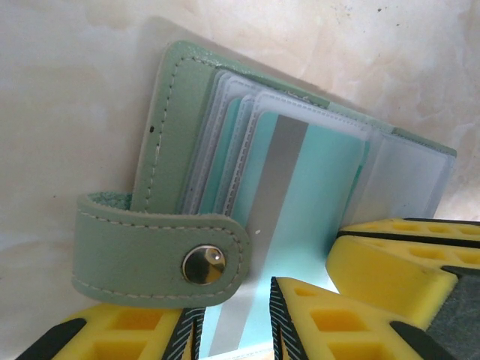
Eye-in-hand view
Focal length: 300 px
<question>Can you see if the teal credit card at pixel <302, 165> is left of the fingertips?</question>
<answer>no</answer>
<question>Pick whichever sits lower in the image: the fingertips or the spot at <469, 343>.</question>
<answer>the spot at <469, 343></answer>
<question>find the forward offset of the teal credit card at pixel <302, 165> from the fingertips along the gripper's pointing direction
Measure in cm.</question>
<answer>2.2</answer>
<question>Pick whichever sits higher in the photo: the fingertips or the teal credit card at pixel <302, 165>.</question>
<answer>the teal credit card at pixel <302, 165></answer>
